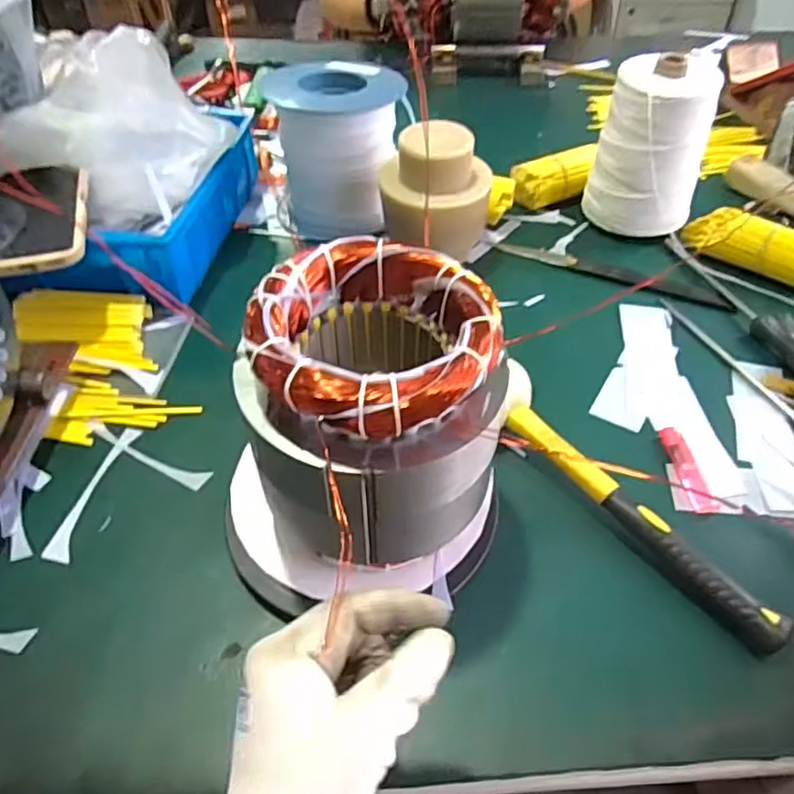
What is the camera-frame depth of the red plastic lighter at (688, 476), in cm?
50.1
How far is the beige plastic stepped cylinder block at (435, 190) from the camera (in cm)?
63.5
